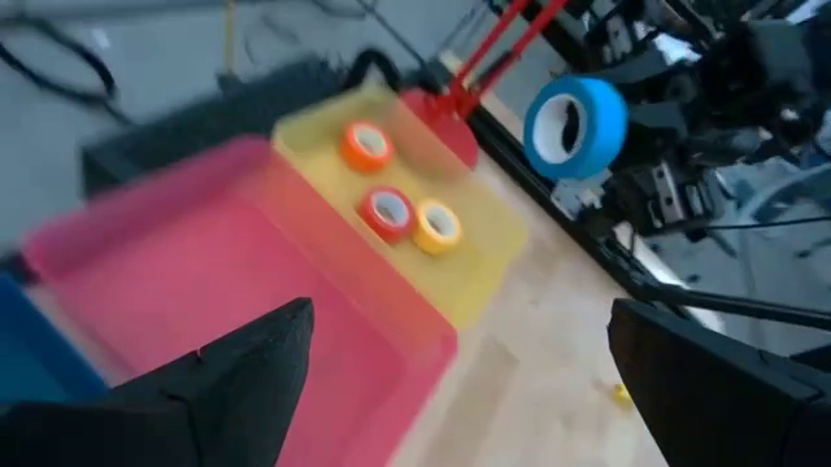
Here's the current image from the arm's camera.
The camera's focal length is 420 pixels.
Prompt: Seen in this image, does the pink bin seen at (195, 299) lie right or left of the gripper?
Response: left

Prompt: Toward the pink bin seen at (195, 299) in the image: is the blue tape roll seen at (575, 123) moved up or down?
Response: down

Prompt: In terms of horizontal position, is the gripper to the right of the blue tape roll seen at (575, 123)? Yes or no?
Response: no

